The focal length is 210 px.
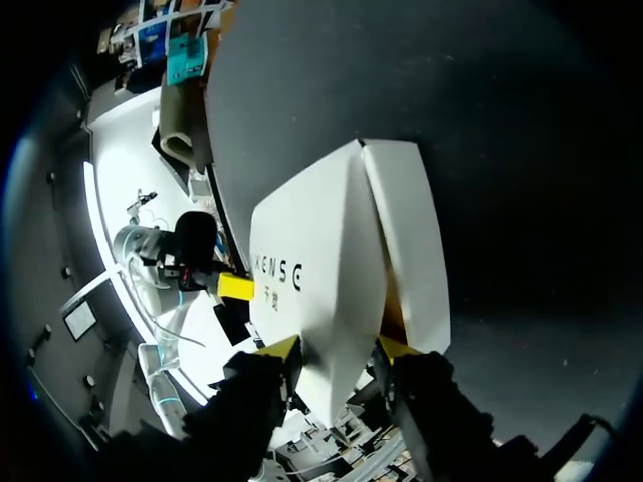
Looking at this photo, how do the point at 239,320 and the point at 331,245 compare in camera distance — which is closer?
the point at 331,245

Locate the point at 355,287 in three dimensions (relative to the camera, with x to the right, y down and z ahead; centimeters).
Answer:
(0.9, 1.4, 9.5)

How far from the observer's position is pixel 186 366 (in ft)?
7.76

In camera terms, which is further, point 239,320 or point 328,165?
point 239,320

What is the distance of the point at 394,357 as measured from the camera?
0.08 m

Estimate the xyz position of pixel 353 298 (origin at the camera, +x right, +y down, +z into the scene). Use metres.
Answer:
(0.008, 0.019, 0.095)

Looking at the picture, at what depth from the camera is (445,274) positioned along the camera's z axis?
11.0 centimetres

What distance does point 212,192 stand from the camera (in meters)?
1.11

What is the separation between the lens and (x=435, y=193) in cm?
10.2

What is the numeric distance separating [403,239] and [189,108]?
6.770 ft

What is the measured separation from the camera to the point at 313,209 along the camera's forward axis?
10.8cm

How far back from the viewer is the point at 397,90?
88 mm

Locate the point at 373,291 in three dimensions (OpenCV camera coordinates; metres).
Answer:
(0.018, 0.016, 0.097)

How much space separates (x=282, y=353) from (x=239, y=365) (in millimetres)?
21

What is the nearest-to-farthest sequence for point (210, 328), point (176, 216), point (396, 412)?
point (396, 412), point (176, 216), point (210, 328)

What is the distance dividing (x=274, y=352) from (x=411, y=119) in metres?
0.14

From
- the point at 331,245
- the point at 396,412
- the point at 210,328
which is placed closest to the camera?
the point at 396,412

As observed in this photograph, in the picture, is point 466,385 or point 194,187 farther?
point 194,187

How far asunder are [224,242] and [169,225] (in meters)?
1.85

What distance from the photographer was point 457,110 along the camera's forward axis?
0.229 ft

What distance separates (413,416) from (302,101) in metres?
0.22

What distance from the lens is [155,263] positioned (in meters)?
0.23

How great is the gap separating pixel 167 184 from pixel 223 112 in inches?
111.04
